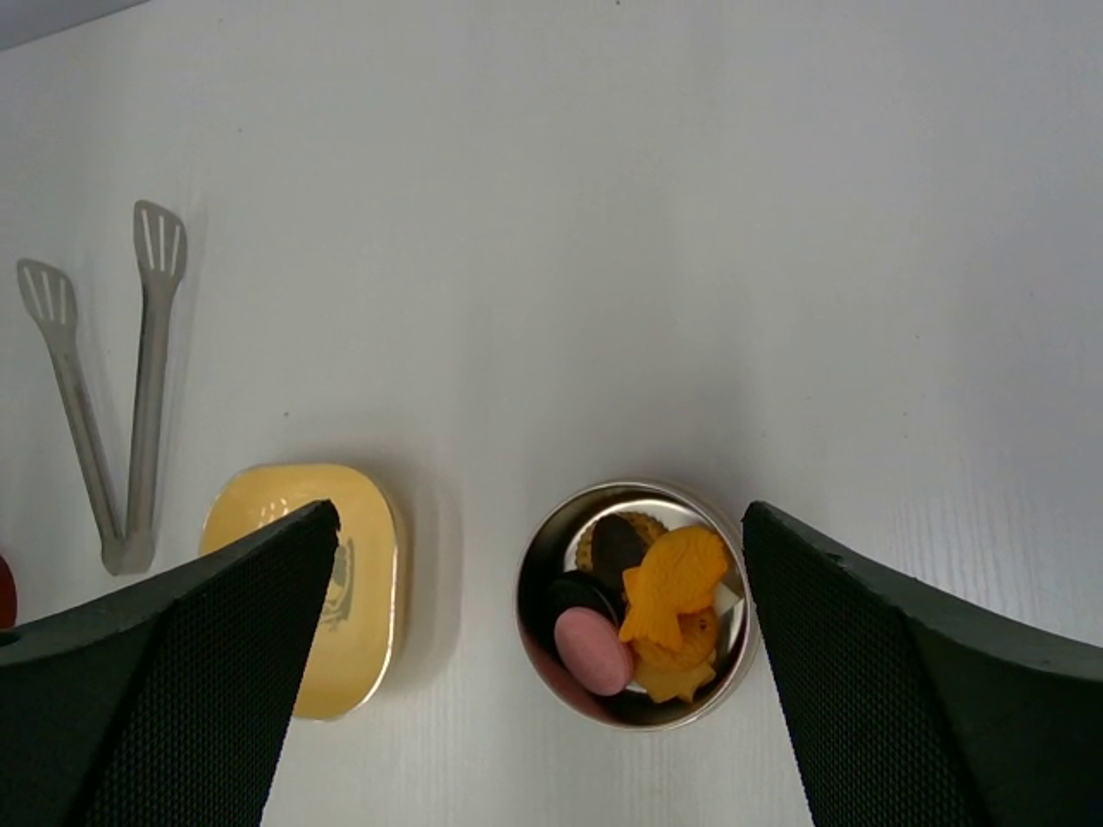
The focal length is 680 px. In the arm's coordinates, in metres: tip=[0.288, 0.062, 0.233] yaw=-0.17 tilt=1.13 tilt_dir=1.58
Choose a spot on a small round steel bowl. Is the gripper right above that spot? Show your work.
Small round steel bowl: pixel (548, 555)
Spot straight below the gripper: (669, 545)
Error right in the picture: about -0.063 m
Error up in the picture: about -0.005 m
Picture right, in the arm's axes = (cos(yaw), sin(yaw)) = (cos(-0.17), sin(-0.17)) = (0.986, -0.169)
Picture up, in the arm's axes = (-sin(yaw), cos(yaw)) = (0.169, 0.986)
Move = error right * picture right + error up * picture up = -0.063 * (0.986, -0.169) + (-0.005) * (0.169, 0.986) = (-0.063, 0.006) m
New position = tip + move = (0.288, 0.062) + (-0.063, 0.006) = (0.225, 0.068) m
Distance to move = sqrt((-0.063)^2 + 0.006^2) = 0.063 m
Lined up (within 0.02 m)? 0.063 >= 0.02, so no
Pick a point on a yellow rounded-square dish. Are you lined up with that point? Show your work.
Yellow rounded-square dish: pixel (354, 638)
Spot straight below the gripper: (669, 545)
Error right in the picture: about -0.199 m
Error up in the picture: about -0.052 m
Picture right, in the arm's axes = (cos(yaw), sin(yaw)) = (cos(-0.17), sin(-0.17)) = (0.986, -0.169)
Picture up, in the arm's axes = (-sin(yaw), cos(yaw)) = (0.169, 0.986)
Move = error right * picture right + error up * picture up = -0.199 * (0.986, -0.169) + (-0.052) * (0.169, 0.986) = (-0.205, -0.018) m
New position = tip + move = (0.288, 0.062) + (-0.205, -0.018) = (0.083, 0.044) m
Distance to move = sqrt((-0.205)^2 + (-0.018)^2) = 0.206 m
Lined up (within 0.02 m)? 0.206 >= 0.02, so no
